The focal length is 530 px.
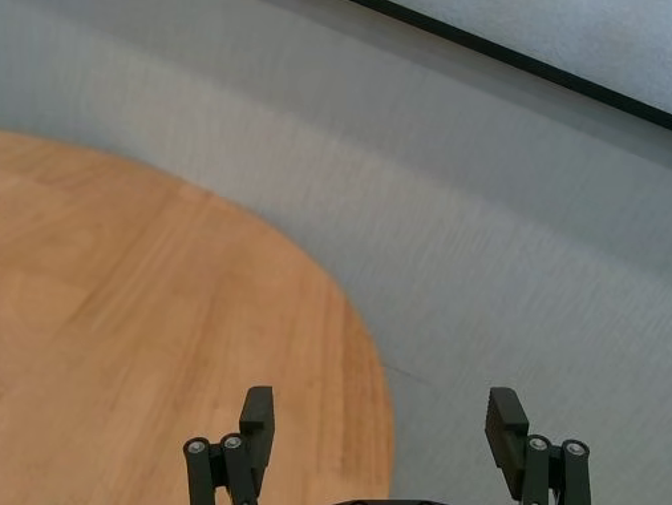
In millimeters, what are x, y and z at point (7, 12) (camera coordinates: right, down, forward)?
(-360, -262, 581)

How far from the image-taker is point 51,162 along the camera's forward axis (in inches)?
20.97

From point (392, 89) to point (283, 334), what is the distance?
0.254 m

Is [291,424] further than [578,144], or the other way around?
[578,144]

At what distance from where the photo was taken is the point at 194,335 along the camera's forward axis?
37.8 centimetres

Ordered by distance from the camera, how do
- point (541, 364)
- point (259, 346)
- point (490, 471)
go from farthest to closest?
point (490, 471) > point (541, 364) > point (259, 346)

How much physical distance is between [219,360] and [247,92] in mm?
297

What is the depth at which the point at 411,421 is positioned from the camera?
640 millimetres

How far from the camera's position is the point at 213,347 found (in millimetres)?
374

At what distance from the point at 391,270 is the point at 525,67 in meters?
0.242

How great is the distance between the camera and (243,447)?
135 mm

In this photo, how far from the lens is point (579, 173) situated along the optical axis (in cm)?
48.0

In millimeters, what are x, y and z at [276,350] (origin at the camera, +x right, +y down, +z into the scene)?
(-44, 74, 394)

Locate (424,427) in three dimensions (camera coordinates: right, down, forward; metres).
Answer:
(0.109, 0.216, 0.639)

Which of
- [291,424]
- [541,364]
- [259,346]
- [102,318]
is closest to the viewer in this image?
[291,424]

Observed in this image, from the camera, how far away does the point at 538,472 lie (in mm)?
126

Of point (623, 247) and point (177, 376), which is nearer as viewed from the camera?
point (177, 376)

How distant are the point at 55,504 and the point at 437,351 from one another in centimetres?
42.8

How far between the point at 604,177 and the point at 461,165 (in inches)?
5.12

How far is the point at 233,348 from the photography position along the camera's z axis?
1.245 feet

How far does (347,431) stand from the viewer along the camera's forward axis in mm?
345

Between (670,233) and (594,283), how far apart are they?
81mm

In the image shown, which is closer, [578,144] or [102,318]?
[102,318]
